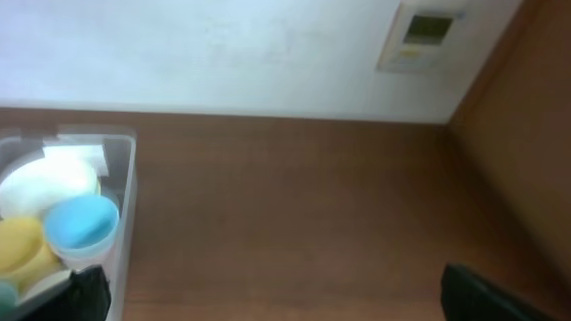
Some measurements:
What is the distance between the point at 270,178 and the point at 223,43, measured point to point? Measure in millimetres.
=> About 267 millimetres apart.
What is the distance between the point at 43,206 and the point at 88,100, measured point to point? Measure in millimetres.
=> About 298 millimetres apart.
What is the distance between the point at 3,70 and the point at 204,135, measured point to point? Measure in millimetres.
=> About 389 millimetres apart.
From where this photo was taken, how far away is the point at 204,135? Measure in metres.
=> 0.654 metres from the camera.
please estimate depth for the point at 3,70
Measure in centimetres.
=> Roughly 58.2 centimetres from the viewpoint.
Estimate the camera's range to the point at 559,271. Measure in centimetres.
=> Maybe 55.5 centimetres.
